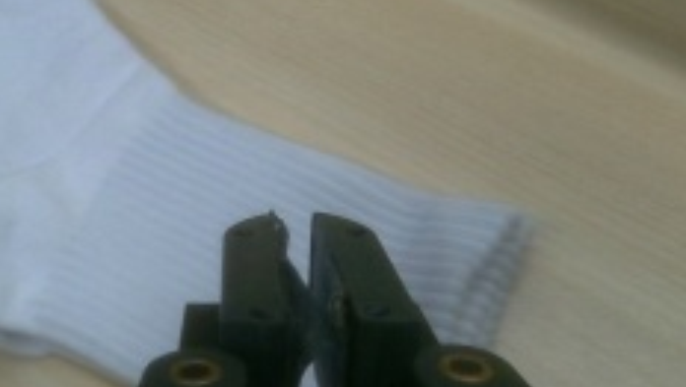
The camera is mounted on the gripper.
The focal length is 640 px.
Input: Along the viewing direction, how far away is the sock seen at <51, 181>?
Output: 17.0 centimeters.
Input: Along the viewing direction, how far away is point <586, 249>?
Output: 16.0 centimeters.
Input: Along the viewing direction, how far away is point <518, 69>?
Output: 18.0 centimeters.
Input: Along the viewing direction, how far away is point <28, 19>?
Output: 19.6 centimeters.
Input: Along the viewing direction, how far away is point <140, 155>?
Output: 17.4 centimeters.
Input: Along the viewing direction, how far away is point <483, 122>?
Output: 17.4 centimeters.
